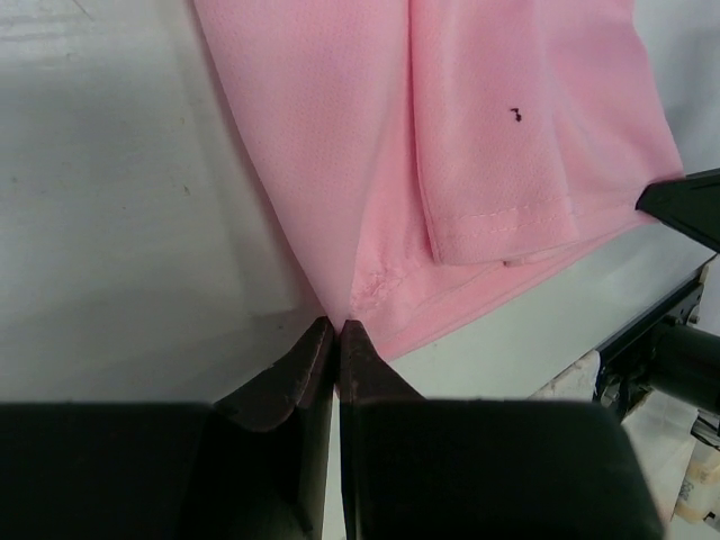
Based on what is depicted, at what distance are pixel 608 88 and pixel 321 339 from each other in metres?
0.169

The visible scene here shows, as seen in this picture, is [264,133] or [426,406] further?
[264,133]

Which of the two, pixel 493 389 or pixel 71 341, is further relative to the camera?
pixel 493 389

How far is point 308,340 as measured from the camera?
0.118m

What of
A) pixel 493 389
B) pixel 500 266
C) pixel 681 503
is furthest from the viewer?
pixel 681 503

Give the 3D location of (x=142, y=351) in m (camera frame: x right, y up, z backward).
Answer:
(-0.058, -0.020, -0.119)

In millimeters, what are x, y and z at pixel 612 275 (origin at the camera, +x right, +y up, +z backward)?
(176, 2, -298)

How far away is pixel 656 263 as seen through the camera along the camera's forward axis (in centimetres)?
34.3

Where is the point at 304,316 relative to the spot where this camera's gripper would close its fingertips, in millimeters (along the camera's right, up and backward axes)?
(-12, 4, 0)

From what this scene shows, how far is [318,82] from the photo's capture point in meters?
0.117

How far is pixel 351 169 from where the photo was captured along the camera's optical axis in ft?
0.415

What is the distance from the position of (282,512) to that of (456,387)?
0.173 meters

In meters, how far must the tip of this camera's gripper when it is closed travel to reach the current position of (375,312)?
0.013

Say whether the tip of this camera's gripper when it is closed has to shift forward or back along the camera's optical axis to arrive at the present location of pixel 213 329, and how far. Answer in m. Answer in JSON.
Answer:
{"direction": "back", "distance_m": 0.019}

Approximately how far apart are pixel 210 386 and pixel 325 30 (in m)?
0.107

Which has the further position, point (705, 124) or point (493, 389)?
point (705, 124)

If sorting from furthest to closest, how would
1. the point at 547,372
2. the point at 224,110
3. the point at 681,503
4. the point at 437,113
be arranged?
the point at 681,503 > the point at 547,372 > the point at 437,113 > the point at 224,110

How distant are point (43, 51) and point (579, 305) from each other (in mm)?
290

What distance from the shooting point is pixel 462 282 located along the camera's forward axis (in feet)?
0.553

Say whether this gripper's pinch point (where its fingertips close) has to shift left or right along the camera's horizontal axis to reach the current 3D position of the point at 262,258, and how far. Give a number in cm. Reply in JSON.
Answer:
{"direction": "left", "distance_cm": 2.3}

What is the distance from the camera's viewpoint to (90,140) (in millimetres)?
98

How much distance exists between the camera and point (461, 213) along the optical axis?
147mm

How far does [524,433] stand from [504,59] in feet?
0.463

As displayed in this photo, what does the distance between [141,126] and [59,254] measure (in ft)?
0.117

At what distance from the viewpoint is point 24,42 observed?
0.087m

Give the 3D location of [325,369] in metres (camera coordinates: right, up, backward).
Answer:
(-0.006, -0.020, -0.097)

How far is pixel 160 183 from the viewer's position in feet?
0.360
